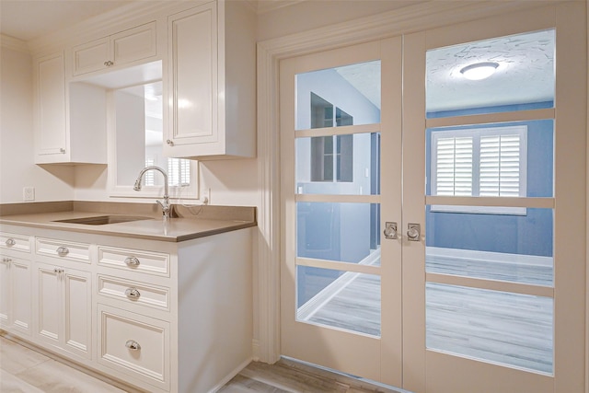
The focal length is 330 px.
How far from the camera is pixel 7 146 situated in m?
2.67

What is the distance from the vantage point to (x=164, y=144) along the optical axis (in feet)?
6.98

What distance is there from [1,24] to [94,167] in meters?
1.22

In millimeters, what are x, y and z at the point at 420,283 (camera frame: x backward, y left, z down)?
(-1786, -687, 473)

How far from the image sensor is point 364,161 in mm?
1939

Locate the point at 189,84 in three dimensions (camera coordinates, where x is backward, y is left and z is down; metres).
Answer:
(-2.02, 0.65, -0.69)

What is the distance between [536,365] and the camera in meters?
1.58

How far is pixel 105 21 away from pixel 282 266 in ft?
7.00

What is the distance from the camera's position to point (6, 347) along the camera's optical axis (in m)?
2.28

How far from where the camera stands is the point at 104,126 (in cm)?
285

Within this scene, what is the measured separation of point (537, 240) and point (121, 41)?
279 cm

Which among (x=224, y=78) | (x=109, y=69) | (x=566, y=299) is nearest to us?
(x=566, y=299)

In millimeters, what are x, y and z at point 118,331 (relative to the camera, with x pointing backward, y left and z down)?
(-1815, 979, 752)

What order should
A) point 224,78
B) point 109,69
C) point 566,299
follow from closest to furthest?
point 566,299 → point 224,78 → point 109,69

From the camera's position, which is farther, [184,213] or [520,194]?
[184,213]

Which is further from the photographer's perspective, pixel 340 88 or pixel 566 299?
pixel 340 88

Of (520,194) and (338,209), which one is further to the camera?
(338,209)

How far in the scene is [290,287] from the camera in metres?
2.16

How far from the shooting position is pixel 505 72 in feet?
5.33

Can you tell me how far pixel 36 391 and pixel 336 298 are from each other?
1757 millimetres

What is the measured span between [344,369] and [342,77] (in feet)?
5.85

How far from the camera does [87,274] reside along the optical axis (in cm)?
192

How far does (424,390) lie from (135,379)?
5.14ft
